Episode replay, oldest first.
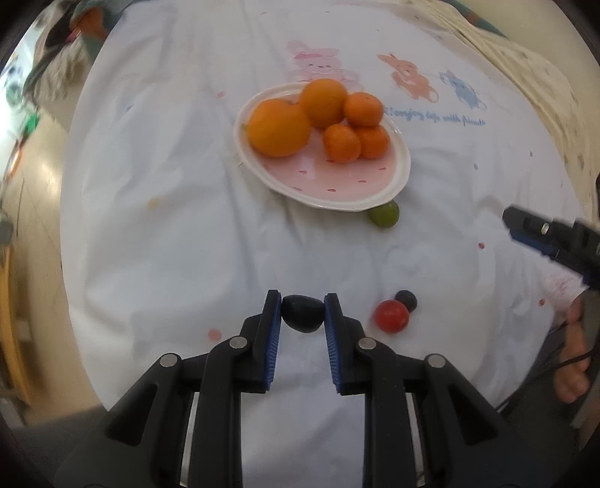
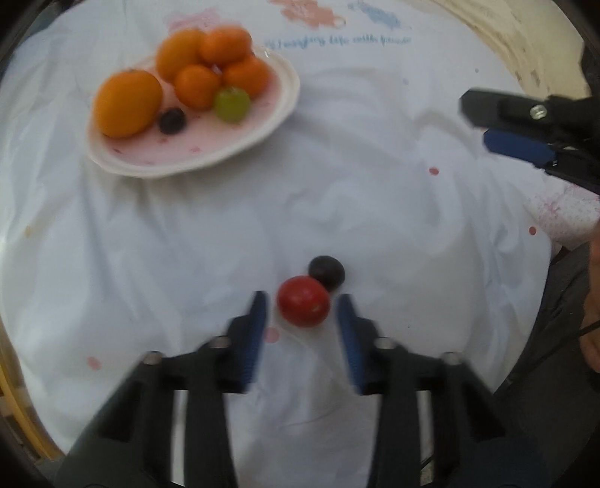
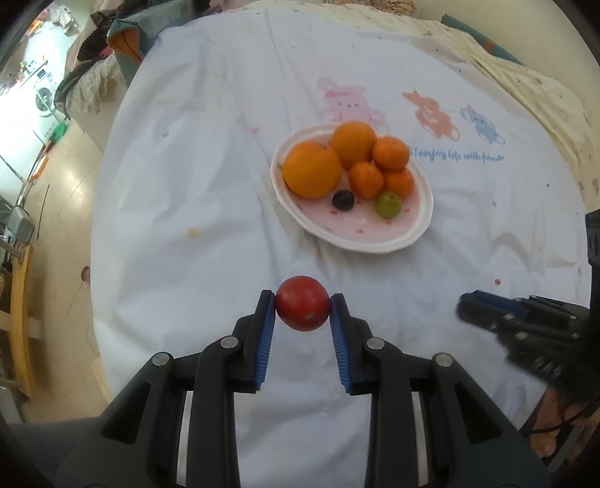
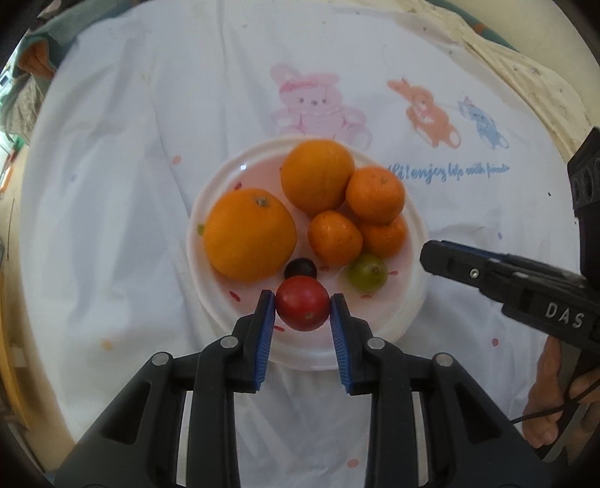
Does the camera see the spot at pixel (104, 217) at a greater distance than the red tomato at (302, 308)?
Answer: yes
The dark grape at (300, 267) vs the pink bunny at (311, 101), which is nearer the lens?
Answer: dark grape
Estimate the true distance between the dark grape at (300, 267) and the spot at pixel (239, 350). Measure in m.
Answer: 0.100
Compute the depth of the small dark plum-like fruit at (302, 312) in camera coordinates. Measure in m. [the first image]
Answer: 0.113
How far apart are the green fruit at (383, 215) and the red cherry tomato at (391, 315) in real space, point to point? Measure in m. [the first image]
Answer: 0.097
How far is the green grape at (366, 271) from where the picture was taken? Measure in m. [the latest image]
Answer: 0.164
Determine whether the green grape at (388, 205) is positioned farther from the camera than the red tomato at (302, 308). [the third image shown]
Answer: yes
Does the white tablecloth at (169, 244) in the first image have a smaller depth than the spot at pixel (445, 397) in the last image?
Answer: no
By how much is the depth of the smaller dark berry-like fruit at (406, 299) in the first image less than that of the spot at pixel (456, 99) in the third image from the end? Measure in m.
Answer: 0.032
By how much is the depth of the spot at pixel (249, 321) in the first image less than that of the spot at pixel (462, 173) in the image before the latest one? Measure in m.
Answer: 0.198
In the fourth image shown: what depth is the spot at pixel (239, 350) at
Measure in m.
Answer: 0.072
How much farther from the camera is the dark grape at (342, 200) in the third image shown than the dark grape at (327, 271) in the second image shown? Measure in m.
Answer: 0.105
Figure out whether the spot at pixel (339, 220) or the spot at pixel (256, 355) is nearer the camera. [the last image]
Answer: spot at pixel (256, 355)
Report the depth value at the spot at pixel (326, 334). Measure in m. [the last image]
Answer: 0.161
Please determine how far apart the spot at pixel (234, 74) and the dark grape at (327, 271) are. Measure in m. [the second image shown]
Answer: 0.173
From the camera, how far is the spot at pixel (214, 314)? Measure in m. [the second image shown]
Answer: 0.129
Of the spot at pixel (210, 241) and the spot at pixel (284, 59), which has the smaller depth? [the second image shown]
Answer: spot at pixel (210, 241)
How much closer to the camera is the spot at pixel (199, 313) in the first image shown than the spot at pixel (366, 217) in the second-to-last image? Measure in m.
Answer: 0.096
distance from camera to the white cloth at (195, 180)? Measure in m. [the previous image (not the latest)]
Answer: 0.230
